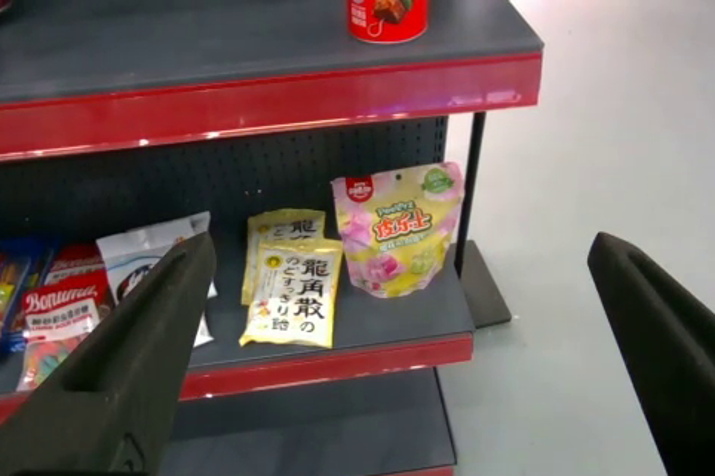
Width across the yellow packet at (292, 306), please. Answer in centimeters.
Approximately 11.9 centimeters.
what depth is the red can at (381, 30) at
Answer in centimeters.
Its depth is about 38.0 centimeters.
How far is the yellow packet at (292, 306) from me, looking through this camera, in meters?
0.715 meters from the camera.
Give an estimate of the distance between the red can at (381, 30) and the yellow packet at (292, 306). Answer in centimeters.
Just about 43.0 centimeters.
